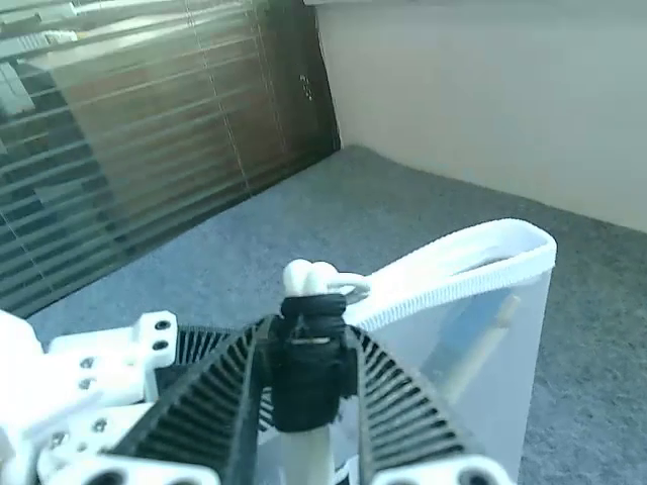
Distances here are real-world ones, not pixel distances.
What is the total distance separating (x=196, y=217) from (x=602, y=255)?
664 mm

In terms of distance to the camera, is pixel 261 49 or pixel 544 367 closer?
pixel 544 367

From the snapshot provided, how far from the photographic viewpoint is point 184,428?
8.7 centimetres

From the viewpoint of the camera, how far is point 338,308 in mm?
128

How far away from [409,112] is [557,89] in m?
0.276

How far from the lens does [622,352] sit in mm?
423

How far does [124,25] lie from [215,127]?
21.0 cm

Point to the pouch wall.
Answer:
[476,345]

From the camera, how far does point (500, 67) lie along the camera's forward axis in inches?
24.69

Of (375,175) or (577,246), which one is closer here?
(577,246)

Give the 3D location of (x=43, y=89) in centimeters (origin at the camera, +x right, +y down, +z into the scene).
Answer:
(-42.1, -22.2, 65.8)

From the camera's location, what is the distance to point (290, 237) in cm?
72.6

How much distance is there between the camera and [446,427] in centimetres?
8.8

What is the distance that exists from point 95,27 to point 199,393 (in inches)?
29.53

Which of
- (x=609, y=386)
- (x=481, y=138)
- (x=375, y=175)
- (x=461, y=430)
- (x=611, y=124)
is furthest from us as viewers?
(x=375, y=175)

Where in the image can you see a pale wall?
[504, 91]

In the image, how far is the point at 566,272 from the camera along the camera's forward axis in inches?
21.16

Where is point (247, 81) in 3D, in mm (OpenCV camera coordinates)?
(-165, -300, 848)

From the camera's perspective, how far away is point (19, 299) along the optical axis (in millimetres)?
715
